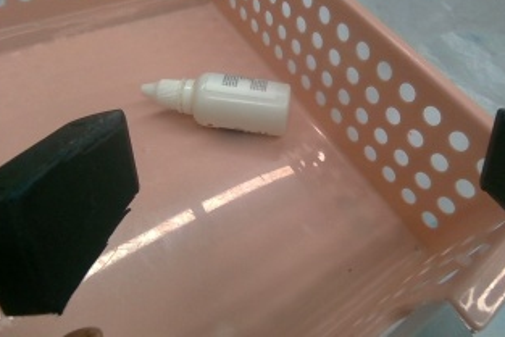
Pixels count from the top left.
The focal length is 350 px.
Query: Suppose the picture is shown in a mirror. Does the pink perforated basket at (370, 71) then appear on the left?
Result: Yes.
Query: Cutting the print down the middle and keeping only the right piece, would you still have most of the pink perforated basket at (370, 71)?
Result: Yes.
